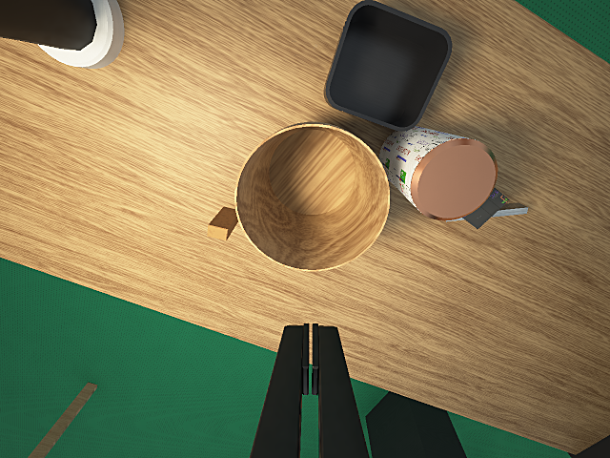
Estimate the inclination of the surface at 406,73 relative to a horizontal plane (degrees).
0

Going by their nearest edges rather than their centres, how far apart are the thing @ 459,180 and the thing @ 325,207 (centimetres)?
1.5

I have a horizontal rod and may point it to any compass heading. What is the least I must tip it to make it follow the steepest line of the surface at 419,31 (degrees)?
90

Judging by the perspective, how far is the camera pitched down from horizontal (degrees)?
65

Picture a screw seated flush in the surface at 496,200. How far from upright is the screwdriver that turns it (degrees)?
0

